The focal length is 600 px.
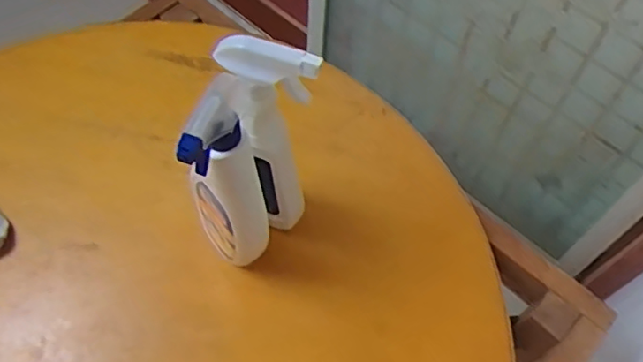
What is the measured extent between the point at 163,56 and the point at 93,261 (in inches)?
12.89

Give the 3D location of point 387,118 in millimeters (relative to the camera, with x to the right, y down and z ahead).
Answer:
(89, -84, 813)

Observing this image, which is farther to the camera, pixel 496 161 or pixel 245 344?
pixel 496 161

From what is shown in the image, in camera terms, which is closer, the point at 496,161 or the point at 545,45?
the point at 545,45

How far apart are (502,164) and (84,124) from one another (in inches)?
37.55

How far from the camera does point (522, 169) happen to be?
138.0cm

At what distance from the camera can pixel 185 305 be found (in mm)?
651

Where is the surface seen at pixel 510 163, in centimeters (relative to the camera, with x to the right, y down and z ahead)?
(43.6, -4.0, 139.3)

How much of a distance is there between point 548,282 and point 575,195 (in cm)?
63.8

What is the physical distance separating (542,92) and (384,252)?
66.1 cm

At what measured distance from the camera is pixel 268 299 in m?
0.65

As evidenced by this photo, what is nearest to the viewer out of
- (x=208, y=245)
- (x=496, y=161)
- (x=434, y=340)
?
(x=434, y=340)

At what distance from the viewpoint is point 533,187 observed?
4.563 ft

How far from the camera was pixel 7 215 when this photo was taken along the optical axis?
717 mm

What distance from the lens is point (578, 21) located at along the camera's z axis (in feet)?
3.31

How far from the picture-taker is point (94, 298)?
0.65 metres

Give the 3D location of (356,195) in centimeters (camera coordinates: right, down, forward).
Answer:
(4.4, 1.8, 76.0)

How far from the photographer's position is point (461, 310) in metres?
0.63

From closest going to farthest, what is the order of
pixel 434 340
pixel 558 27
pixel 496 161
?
pixel 434 340 < pixel 558 27 < pixel 496 161

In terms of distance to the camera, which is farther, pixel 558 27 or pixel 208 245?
pixel 558 27

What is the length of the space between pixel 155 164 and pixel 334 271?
272mm

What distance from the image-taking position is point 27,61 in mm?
948

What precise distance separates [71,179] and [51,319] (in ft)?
0.66
